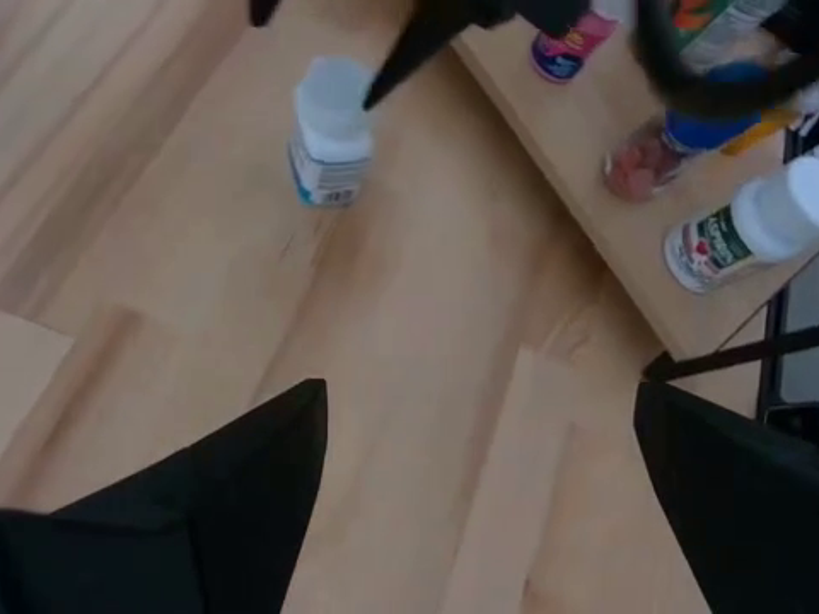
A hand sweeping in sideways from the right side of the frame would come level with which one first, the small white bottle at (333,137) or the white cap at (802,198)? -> The white cap
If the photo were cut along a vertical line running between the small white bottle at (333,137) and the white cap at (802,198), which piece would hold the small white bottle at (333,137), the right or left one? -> Left
